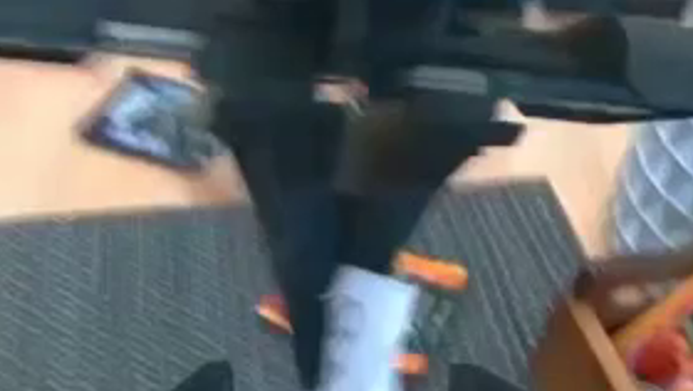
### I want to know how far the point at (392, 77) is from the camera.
From where the picture was taken, the point at (392, 77) is about 19.5 centimetres away.

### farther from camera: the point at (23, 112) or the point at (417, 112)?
Given the point at (23, 112) and the point at (417, 112), the farther one from the lens is the point at (23, 112).

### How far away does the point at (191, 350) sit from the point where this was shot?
In camera coordinates, the point at (191, 350) has a depth of 34.2 centimetres.

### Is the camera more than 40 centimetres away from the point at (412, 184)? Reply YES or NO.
NO

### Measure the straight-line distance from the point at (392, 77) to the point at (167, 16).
Measured point to point, the point at (392, 77) and the point at (167, 16) are 5.4 centimetres apart.

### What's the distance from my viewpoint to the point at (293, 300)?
The scene depth at the point at (293, 300) is 20.0 centimetres.

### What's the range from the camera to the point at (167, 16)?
Looking through the camera, the point at (167, 16) is about 18.8 centimetres away.

